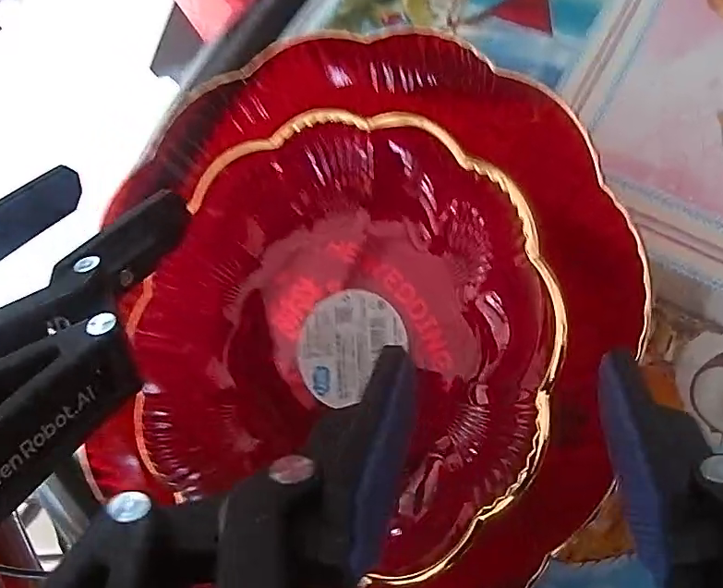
How far is pixel x=419, y=295 located from the round white sticker @ x=354, y=347 (millimetres)?

~30 mm

distance from camera to the round white sticker @ x=354, y=347 (millimetres)?

~200 mm

Quick one: depth of pixel x=544, y=165 (millimetres)?

~151 mm

Find the difference in distance from the camera, pixel x=419, y=295 versus pixel x=78, y=445. (in millimetres)

~90 mm

What's the distance to pixel x=537, y=506 from the camera position (millimetres)?

~135 mm

From where this photo was taken, how far away is pixel x=227, y=317 (millimetres)?

~223 mm

